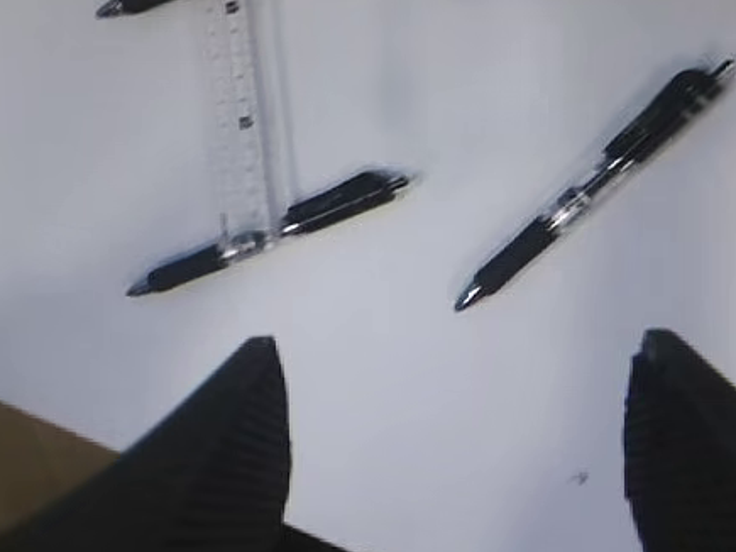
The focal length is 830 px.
<question>If the ruler located at (237, 65) were knocked directly away from the pens located at (591, 183), would it slide toward the right or left edge of the picture?
a: left b: right</question>
<answer>a: left</answer>
<question>If the two vertical halves of the frame changed places, would the pens located at (591, 183) be found to the right of the centre line?
a: no b: yes</question>
<answer>a: no</answer>
<question>If you cropped rows off the bottom of the photo one at a time, which of the pens located at (591, 183) or the ruler located at (237, 65) would disappear first?
a: the ruler b: the pens</question>
<answer>b: the pens</answer>
<question>Gripper shoves the ruler located at (237, 65) sideways, camera view: which way does it go, left or right?
a: left b: right</question>
<answer>a: left</answer>
